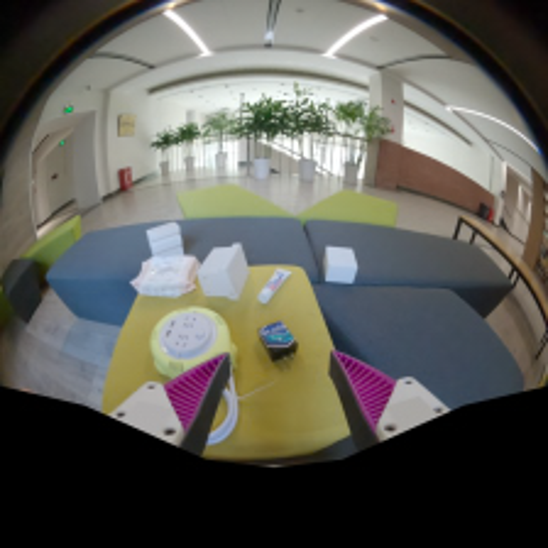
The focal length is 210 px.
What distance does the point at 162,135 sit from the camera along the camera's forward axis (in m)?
4.461

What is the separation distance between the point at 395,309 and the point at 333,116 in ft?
13.714

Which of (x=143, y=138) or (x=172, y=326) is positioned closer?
(x=172, y=326)

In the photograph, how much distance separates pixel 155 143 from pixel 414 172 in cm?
700.8

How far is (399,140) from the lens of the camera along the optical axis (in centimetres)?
347.3

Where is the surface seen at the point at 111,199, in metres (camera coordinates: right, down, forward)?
(-3.581, -1.628, 3.426)

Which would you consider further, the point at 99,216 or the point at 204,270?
the point at 99,216

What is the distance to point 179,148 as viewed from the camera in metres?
4.961

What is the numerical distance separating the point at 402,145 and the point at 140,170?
670.6 cm

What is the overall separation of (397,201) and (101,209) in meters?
5.598

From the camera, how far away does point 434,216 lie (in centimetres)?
295.8

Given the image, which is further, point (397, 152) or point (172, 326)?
point (397, 152)

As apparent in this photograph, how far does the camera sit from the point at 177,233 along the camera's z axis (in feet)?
1.974

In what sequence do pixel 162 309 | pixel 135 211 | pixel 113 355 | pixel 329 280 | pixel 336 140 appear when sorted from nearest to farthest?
pixel 113 355
pixel 162 309
pixel 329 280
pixel 135 211
pixel 336 140

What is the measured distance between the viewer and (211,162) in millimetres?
5313

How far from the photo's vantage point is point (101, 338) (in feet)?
2.415

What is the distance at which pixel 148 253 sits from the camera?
681 millimetres

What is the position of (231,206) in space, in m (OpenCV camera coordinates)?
(-0.239, -0.370, 1.131)

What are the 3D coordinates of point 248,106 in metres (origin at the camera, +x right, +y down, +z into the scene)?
(-0.465, -2.979, 2.914)

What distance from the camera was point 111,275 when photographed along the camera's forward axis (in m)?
0.584

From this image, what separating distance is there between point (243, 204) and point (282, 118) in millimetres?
3036

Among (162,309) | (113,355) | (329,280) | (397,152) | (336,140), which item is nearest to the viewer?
(113,355)

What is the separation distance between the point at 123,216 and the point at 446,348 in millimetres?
3481
